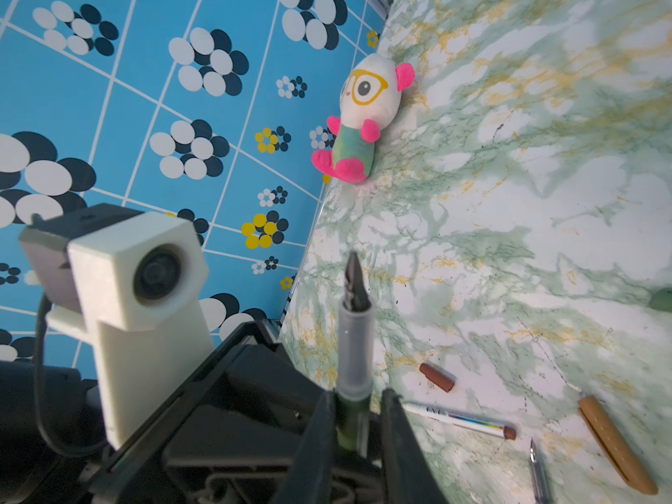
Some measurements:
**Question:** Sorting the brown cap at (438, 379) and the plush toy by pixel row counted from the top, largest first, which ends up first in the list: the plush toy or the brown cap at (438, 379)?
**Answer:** the brown cap

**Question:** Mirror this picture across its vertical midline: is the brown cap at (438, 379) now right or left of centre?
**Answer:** left

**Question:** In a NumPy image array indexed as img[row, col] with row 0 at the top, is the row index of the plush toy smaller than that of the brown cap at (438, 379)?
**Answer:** yes

